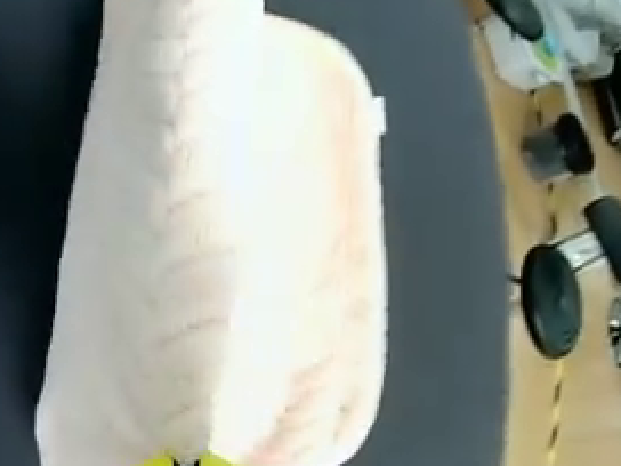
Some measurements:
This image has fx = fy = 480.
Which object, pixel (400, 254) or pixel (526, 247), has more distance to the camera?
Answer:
pixel (526, 247)
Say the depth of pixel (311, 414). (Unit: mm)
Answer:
294
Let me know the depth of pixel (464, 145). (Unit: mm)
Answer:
466
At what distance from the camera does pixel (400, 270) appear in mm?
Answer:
375
